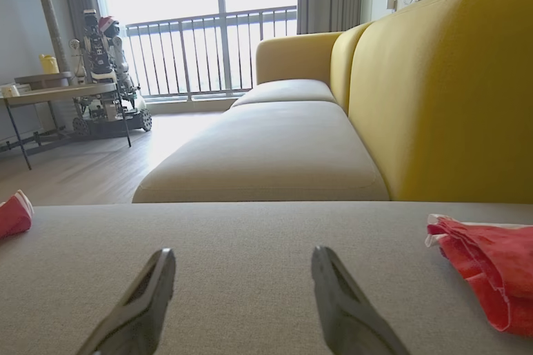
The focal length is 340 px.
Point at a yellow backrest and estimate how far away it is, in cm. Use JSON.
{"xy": [493, 74], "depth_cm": 49.5}
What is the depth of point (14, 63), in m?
2.84
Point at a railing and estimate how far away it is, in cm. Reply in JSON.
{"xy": [189, 54], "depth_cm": 365.6}
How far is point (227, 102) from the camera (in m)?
3.61
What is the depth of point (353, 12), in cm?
298.1
